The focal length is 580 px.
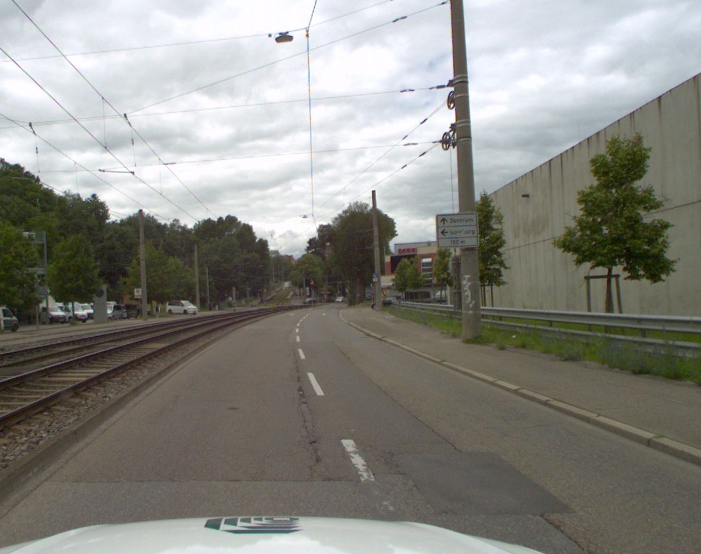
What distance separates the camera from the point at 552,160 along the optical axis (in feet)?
96.0

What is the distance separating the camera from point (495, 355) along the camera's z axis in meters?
14.2

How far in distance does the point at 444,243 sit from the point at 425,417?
1059 centimetres

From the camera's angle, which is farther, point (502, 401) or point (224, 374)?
point (224, 374)

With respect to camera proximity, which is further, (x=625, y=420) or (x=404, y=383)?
(x=404, y=383)

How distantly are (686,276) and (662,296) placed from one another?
54.7 inches

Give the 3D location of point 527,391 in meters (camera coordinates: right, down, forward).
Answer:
(2.60, 1.76, 9.53)

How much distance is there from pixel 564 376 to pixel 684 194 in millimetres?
12074

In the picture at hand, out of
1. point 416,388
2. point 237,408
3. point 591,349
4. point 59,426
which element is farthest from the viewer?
point 591,349

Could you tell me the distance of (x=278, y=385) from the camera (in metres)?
10.3

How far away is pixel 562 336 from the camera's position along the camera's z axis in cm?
1583

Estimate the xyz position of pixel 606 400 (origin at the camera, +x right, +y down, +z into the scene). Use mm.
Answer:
(3309, 1664, 8495)

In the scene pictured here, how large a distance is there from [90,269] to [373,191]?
27.0 metres

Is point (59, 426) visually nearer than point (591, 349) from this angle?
Yes

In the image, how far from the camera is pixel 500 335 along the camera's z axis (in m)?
18.9

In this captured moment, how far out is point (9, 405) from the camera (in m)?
8.20

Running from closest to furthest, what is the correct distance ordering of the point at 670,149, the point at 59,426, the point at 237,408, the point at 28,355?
the point at 59,426, the point at 237,408, the point at 28,355, the point at 670,149

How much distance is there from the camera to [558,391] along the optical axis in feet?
30.7

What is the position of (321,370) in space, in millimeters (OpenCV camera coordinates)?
(-768, 2048, 12763)

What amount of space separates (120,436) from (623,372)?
8.73 metres

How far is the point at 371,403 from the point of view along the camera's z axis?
868 cm

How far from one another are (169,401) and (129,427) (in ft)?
5.82

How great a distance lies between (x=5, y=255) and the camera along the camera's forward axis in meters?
33.9
